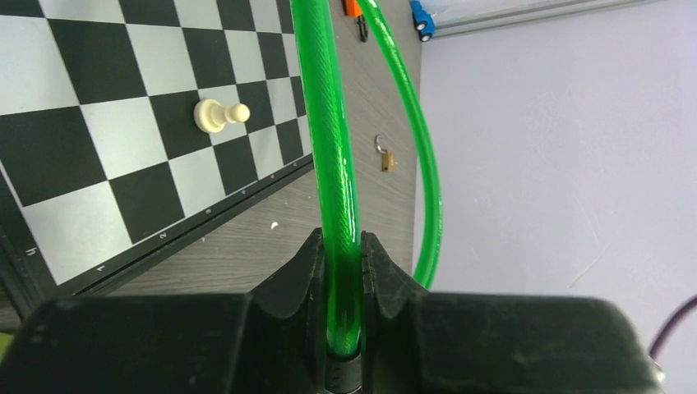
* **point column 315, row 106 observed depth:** 10.8 cm.
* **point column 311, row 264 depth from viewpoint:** 10.3 cm.
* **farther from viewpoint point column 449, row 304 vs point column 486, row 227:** Point column 486, row 227.
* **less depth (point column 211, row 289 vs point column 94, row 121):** Point column 94, row 121.
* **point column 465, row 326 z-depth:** 3.3 cm.
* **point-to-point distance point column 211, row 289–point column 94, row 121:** 13.9 cm.
